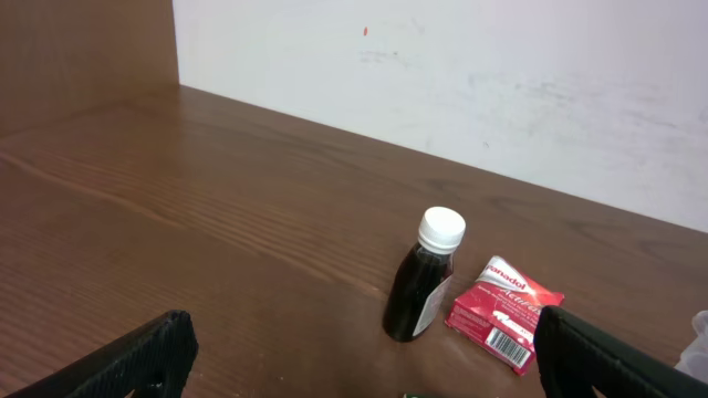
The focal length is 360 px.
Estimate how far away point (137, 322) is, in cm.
26.8
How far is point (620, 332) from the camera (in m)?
0.34
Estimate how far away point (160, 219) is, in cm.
36.7
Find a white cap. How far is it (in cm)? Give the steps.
Pixel: (443, 229)
Endpoints: (421, 220), (461, 240)
Size in the image = √((461 − 421)² + (240 − 220)²) = 45 px
Actual size ≈ 2.9 cm
Distance = focal length × actual size / size in the image = 360 × 2.9 / 45 = 23.2 cm
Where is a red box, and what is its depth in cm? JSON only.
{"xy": [503, 313], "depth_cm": 28.6}
